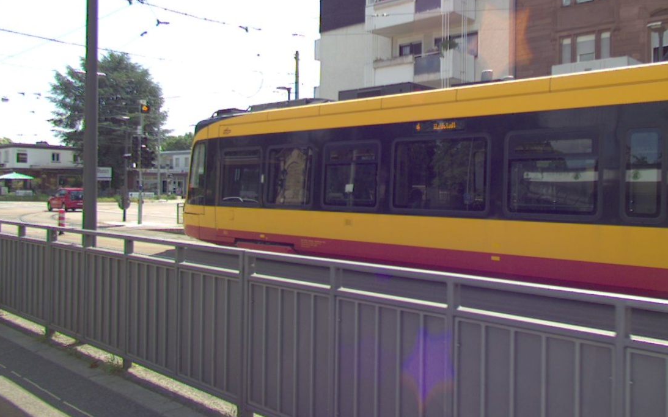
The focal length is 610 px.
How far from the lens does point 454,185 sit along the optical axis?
12.5 m

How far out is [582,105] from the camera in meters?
8.16

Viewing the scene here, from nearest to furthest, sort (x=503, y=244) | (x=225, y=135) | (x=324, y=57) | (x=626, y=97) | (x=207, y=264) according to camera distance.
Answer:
(x=626, y=97)
(x=503, y=244)
(x=207, y=264)
(x=225, y=135)
(x=324, y=57)

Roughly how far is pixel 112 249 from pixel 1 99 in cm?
3928

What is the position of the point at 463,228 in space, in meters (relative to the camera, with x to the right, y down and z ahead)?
(2.06, 0.30, 9.57)

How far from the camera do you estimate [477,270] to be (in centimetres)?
950

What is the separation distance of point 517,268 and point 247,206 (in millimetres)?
6739

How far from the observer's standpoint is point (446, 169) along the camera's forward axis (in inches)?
483

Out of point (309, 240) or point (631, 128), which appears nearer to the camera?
point (631, 128)

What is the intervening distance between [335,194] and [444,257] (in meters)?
2.78

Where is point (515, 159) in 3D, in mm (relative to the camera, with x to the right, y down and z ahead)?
(2773, -727, 9067)

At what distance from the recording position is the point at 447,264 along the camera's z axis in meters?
9.84

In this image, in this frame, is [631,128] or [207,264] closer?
[631,128]

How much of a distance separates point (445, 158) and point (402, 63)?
653 inches

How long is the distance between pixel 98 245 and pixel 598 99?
46.2ft

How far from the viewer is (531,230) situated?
8734 mm

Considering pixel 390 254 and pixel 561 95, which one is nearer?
pixel 561 95

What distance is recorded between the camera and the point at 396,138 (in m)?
10.5

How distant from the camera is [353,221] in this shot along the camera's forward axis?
1136 centimetres

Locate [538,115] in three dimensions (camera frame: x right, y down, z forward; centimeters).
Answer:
(300, -132, 865)

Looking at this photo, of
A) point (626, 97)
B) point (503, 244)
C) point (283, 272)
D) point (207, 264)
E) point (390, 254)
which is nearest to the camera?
point (626, 97)

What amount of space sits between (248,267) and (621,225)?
7362mm

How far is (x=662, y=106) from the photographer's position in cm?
737
